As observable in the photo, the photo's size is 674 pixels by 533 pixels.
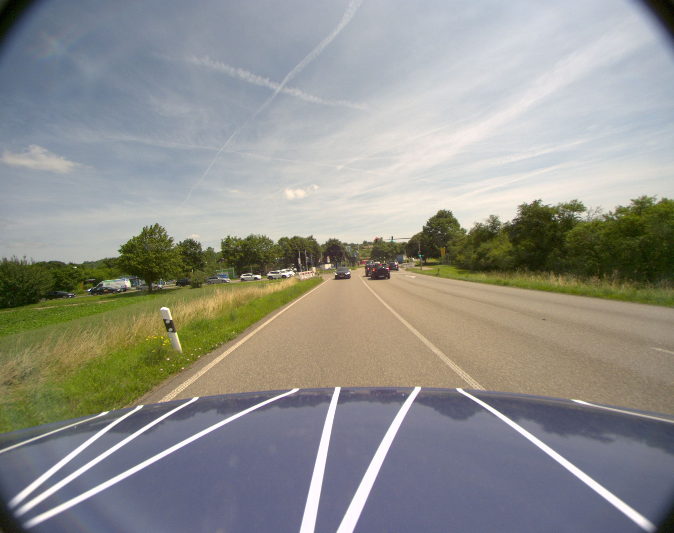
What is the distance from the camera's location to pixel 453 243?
51.8 metres

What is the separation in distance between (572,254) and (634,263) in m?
5.75

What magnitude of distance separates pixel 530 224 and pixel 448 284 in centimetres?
1281

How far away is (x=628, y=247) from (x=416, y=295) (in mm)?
13299

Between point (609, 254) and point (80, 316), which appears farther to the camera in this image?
point (80, 316)

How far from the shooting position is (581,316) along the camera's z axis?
6.49m

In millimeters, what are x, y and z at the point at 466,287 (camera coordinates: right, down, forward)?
(7980, 1126, 14785)

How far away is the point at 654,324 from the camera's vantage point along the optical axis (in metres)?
5.56

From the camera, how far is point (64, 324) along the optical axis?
16534 mm

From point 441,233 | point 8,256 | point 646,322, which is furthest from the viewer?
point 441,233

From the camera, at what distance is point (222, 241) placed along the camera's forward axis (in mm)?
64251

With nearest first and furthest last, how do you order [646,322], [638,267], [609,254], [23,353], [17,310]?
[646,322] < [23,353] < [638,267] < [609,254] < [17,310]

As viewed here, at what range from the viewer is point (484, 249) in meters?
31.1

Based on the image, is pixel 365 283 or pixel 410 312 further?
pixel 365 283

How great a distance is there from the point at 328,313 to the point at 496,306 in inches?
236

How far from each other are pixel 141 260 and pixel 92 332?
2867 centimetres

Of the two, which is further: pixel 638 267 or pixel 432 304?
pixel 638 267

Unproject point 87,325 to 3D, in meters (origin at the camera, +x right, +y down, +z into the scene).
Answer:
(-15.39, 3.43, 14.51)

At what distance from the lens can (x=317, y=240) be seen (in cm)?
7527

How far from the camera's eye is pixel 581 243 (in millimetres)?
19515

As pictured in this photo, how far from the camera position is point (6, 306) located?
103 ft

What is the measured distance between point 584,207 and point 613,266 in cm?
610

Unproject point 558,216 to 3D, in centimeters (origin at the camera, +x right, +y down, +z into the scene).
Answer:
(1993, -477, 2145)
